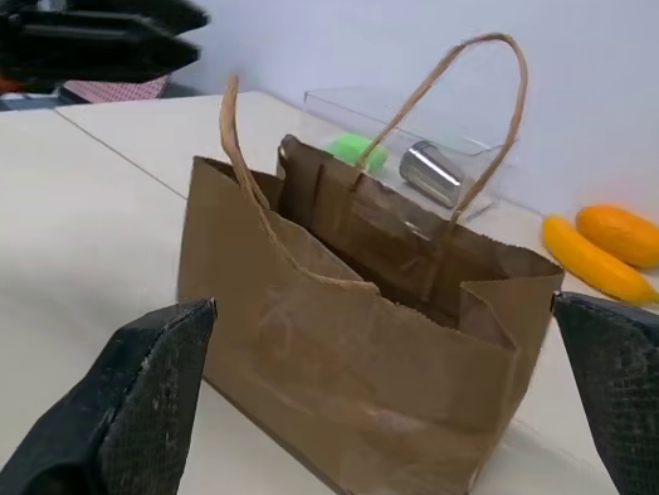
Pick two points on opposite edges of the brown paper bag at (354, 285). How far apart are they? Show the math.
Actual size ≈ 15.6 cm
Opposite edges: (271, 436), (403, 198)
Apparent size = √((403 − 271)² + (436 − 198)²) = 272 px
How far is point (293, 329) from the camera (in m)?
0.252
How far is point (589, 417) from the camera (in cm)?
8.7
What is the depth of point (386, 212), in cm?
28.8
